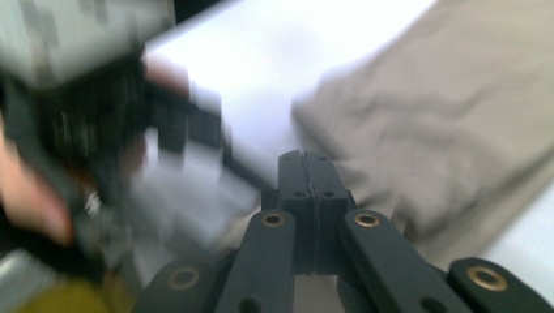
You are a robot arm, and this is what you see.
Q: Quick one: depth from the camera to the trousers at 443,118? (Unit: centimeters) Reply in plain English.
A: The z-distance from the camera to the trousers at 443,118 is 22.1 cm.
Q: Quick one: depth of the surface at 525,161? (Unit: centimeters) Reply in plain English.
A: The z-distance from the camera to the surface at 525,161 is 18.3 cm.
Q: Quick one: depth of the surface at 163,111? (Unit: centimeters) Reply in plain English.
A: The z-distance from the camera to the surface at 163,111 is 17.4 cm.
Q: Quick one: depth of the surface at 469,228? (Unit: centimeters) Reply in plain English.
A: The z-distance from the camera to the surface at 469,228 is 16.6 cm.
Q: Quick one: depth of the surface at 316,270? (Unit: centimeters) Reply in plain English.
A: The z-distance from the camera to the surface at 316,270 is 7.9 cm.
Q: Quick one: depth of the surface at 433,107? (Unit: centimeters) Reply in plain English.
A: The z-distance from the camera to the surface at 433,107 is 23.0 cm.
